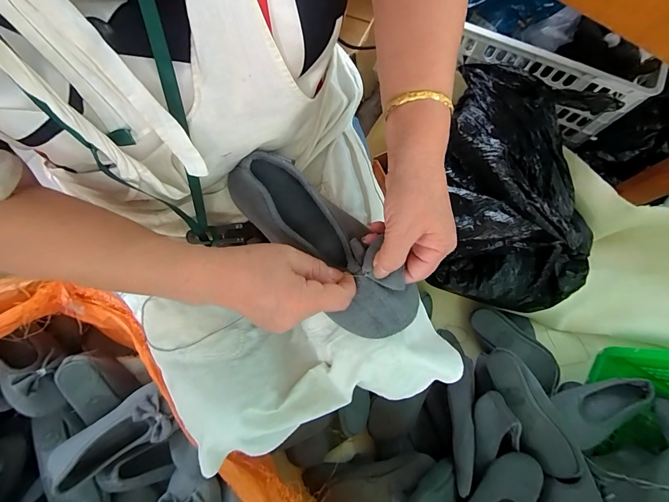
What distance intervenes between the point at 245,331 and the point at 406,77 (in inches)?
12.21

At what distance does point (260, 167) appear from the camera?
353mm

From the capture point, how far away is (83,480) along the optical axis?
0.534m

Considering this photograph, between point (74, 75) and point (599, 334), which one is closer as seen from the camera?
point (74, 75)

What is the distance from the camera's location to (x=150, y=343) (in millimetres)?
385

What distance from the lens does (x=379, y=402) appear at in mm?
722

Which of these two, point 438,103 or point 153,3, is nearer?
point 153,3

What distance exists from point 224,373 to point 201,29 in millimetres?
317

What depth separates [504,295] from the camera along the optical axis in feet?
2.299

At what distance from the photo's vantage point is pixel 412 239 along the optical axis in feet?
0.910

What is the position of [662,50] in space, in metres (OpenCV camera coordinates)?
(0.428, -0.261, 0.440)

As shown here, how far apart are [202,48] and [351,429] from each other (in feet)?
2.289

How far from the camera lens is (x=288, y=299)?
27.3 centimetres

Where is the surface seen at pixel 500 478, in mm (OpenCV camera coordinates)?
(303, 416, 617)

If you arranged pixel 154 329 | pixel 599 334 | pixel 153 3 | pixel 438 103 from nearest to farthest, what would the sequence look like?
1. pixel 153 3
2. pixel 438 103
3. pixel 154 329
4. pixel 599 334

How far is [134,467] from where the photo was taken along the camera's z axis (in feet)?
1.891

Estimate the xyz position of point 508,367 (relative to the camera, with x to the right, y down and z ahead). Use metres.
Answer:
(0.339, 0.226, 0.658)

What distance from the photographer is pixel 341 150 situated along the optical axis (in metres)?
0.424

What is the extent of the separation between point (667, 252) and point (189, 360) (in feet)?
3.536

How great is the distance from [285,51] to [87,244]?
206 millimetres

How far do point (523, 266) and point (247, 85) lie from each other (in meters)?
0.662

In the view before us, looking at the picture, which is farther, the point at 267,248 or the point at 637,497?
the point at 637,497

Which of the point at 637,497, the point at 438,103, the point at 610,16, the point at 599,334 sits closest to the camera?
the point at 438,103
